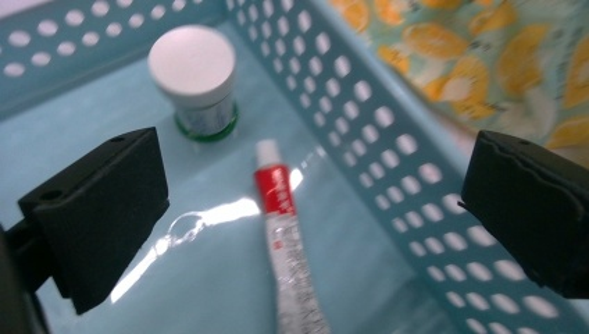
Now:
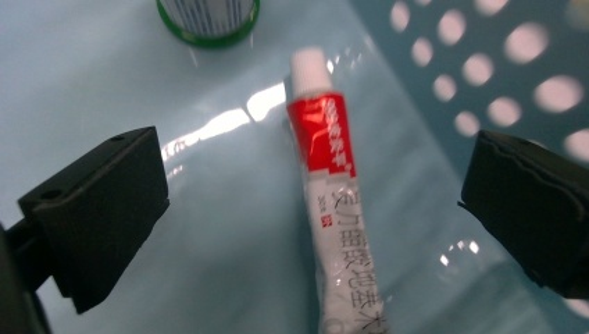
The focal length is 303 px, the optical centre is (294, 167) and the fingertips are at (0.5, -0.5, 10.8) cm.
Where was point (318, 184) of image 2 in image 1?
[271, 221]
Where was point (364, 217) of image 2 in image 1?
[304, 244]
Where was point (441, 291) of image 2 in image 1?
[369, 301]
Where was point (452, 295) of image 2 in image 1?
[377, 304]
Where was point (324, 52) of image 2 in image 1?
[277, 142]
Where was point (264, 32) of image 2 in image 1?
[241, 132]
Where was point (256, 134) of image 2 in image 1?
[234, 195]
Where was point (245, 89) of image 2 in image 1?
[228, 167]
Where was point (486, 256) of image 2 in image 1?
[401, 275]
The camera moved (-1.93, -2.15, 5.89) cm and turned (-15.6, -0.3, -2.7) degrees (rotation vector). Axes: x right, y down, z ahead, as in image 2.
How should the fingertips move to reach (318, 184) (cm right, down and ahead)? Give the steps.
In image 1: (271, 221)
Lens distortion: small
With the camera's turn undone = (271, 221) rotated by (15.6, 0.3, 2.7) degrees = (272, 137)
Disparity in y = 137 − 184 = -47 px
Pixels from centre = 137 − 167 = -30 px
Depth = (focal length × move down − pixels from centre × move ahead) / disparity = (303 × (-2.15) − (-30) × 5.89) / (-47) = (-651.45 − (-176.7)) / (-47) = -474.75 / (-47) = 10.1 cm
Right of the camera = (x − centre x) × depth / focal length = (318 − 294) × 10.1 / 303 = 0.8 cm
Down from the camera = (y − centre y) × depth / focal length = (184 − 167) × 10.1 / 303 = 0.6 cm
Offset = (right, down, depth) − fingertips = (0.8, 0.6, 10.1) − (0.5, -0.5, 10.8) = (0.3, 1.1, -0.7) cm
Between the fingers? yes
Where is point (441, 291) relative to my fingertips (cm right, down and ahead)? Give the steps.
In image 1: (369, 301)
Lens distortion: small
With the camera's turn undone = (369, 301) rotated by (15.6, 0.3, 2.7) degrees = (361, 214)
Disparity in x = 361 − 441 = -80 px
Pixels from centre = 361 − 294 = 67 px
Depth = (focal length × move right − pixels from centre × move ahead) / disparity = (303 × (-1.93) − 67 × 5.89) / (-80) = (-584.79 − 394.63) / (-80) = -979.42 / (-80) = 12.2 cm
Right of the camera = (x − centre x) × depth / focal length = (441 − 294) × 12.2 / 303 = 5.9 cm
Down from the camera = (y − centre y) × depth / focal length = (291 − 167) × 12.2 / 303 = 5.0 cm
Offset = (right, down, depth) − fingertips = (5.9, 5.0, 12.2) − (0.5, -0.5, 10.8) = (5.4, 5.5, 1.4) cm
Between the fingers? no
